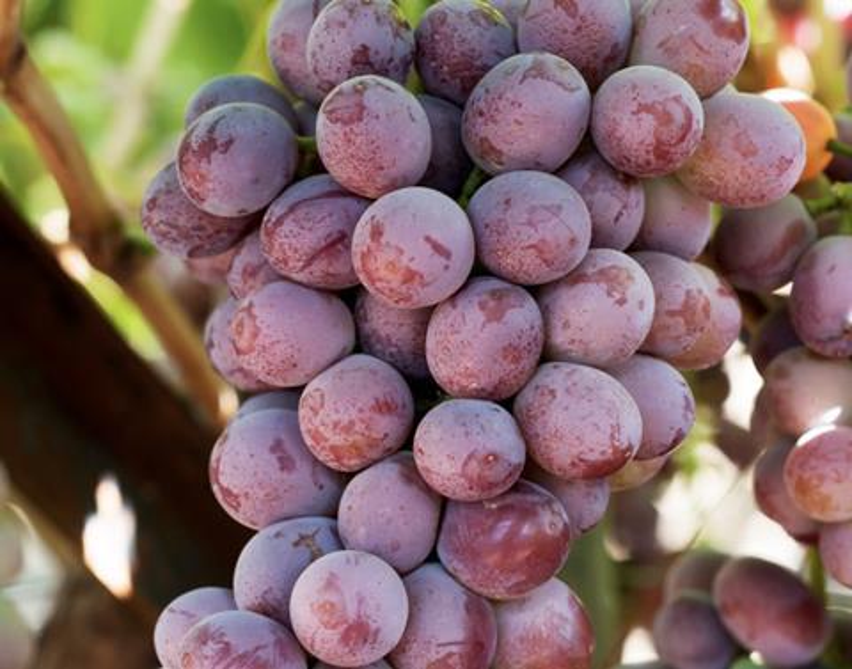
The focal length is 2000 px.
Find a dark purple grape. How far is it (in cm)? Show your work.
Position in the image: (504, 542)
Endpoints: (441, 558), (570, 526)
Size in the image = √((570 - 441)² + (558 - 526)²) = 133 px
Physical size ≈ 2.2 cm
Depth = focal length × physical size / size in the image = 2000 × 2.2 / 133 = 33.1 cm
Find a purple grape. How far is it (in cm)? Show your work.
Position in the image: (270, 472)
Endpoints: (217, 442), (336, 508)
Size in the image = √((336 - 217)² + (508 - 442)²) = 136 px
Physical size ≈ 2.4 cm
Depth = focal length × physical size / size in the image = 2000 × 2.4 / 136 = 35.3 cm
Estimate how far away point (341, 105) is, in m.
0.341
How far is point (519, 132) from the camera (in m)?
0.347
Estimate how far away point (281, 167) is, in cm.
35.8
